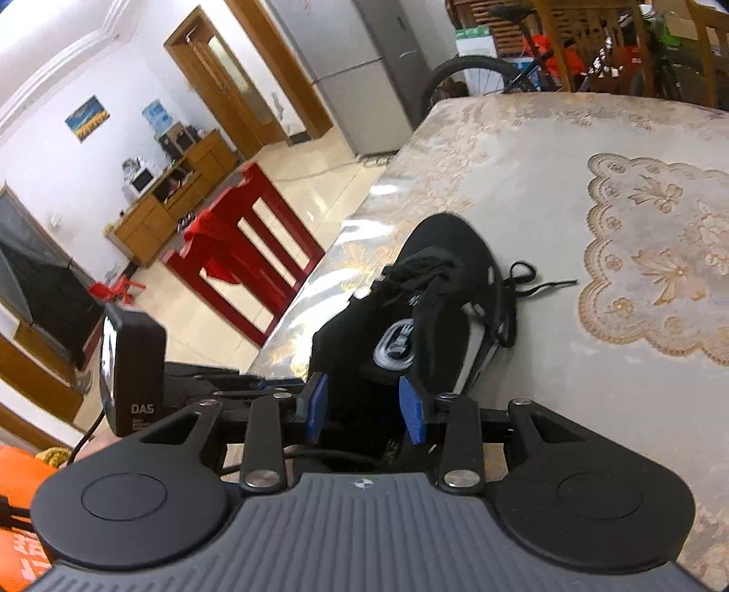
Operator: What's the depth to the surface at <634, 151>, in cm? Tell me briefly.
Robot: The surface at <634, 151> lies at roughly 32.0 cm from the camera.
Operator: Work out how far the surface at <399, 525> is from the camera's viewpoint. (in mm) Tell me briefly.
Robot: From the lens, the surface at <399, 525> is about 46 mm away.
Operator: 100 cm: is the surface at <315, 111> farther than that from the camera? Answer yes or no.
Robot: Yes
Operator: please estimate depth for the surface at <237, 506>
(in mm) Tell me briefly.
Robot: The surface at <237, 506> lies at roughly 49 mm from the camera.
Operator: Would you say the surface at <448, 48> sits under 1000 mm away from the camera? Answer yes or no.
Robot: No
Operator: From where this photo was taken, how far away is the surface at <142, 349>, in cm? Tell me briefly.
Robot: The surface at <142, 349> is at a depth of 16.6 cm.
